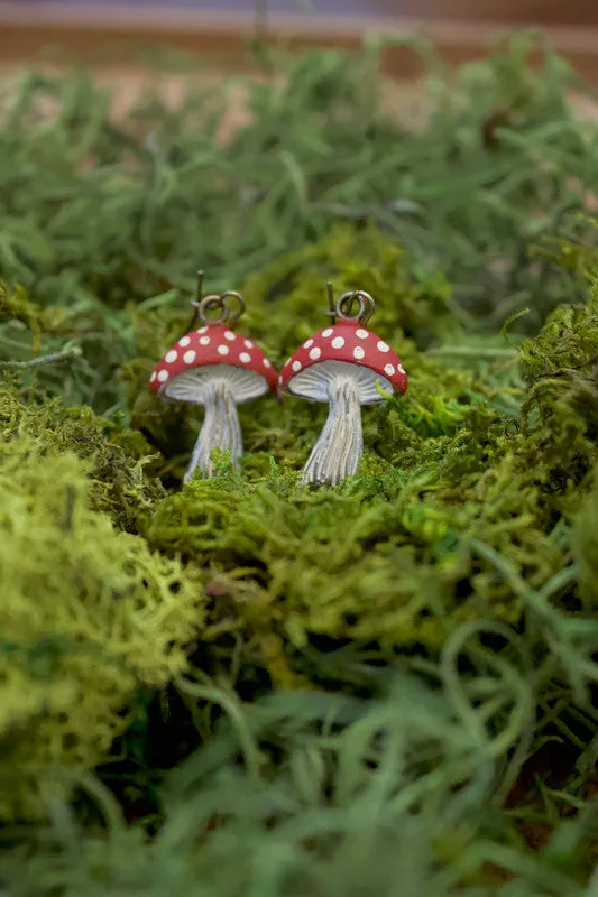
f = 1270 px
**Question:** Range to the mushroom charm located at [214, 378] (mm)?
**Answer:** about 216 mm

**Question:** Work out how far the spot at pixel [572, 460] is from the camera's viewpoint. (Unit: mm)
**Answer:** about 182 mm

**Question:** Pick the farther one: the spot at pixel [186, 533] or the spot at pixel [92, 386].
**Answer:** the spot at pixel [92, 386]

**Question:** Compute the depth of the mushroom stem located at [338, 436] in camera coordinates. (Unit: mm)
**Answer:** about 206 mm

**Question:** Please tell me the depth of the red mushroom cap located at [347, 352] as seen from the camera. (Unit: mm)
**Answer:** about 201 mm

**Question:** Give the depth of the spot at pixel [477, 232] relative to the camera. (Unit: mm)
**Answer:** about 284 mm

